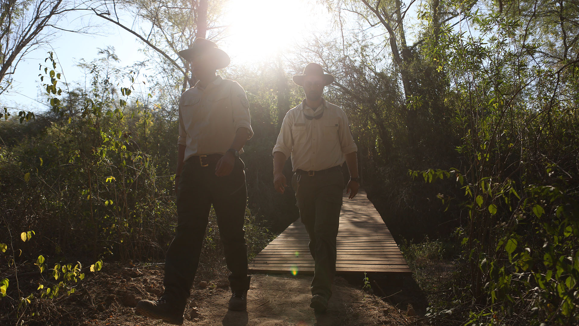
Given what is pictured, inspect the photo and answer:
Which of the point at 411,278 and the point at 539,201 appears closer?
the point at 539,201

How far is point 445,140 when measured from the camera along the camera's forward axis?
33.6 feet

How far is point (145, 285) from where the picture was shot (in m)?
3.38

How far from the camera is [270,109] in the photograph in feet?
41.3

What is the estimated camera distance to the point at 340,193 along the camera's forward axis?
320 centimetres

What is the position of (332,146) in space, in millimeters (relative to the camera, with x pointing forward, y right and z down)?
(3307, 386, -149)

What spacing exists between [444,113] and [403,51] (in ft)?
10.3

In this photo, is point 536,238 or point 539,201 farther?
point 536,238

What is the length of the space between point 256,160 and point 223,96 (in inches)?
330

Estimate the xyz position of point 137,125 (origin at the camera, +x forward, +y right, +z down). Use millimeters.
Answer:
(7836, -3217, -794)

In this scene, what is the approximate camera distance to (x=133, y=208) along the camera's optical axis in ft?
14.7

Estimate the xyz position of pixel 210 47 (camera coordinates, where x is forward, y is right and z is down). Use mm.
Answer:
(2799, -593, -871)

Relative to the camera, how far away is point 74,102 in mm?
4391

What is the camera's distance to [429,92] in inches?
409

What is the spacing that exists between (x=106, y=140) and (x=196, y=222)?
1690 millimetres

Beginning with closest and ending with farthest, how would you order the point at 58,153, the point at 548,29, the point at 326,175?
the point at 326,175
the point at 58,153
the point at 548,29

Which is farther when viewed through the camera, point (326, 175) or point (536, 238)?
point (326, 175)

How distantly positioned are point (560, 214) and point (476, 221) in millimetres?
933

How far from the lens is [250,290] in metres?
3.45

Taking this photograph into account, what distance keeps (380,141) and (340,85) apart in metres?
2.56

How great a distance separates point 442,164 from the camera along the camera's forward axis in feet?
33.3

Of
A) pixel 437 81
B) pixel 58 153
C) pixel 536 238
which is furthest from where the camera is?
pixel 437 81

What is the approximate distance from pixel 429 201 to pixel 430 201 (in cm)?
82
